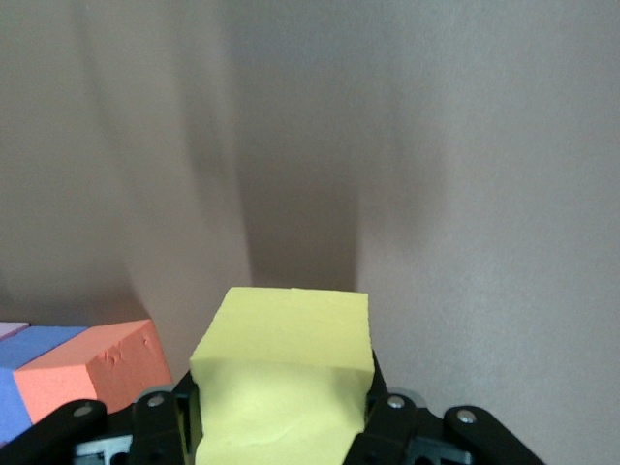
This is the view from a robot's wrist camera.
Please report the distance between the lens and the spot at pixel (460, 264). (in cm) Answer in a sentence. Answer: The camera sees the spot at pixel (460, 264) at a depth of 20.7 cm.
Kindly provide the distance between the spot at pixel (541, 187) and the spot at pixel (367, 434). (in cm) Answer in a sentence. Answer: The straight-line distance between the spot at pixel (541, 187) and the spot at pixel (367, 434) is 15.8 cm.
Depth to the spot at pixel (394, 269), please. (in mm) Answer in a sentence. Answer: The camera is separated from the spot at pixel (394, 269) by 217 mm.
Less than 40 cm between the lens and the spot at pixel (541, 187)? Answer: Yes.
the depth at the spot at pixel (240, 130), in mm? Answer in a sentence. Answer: Seen from the camera, the spot at pixel (240, 130) lies at a depth of 223 mm.
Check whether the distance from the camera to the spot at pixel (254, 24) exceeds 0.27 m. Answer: No.
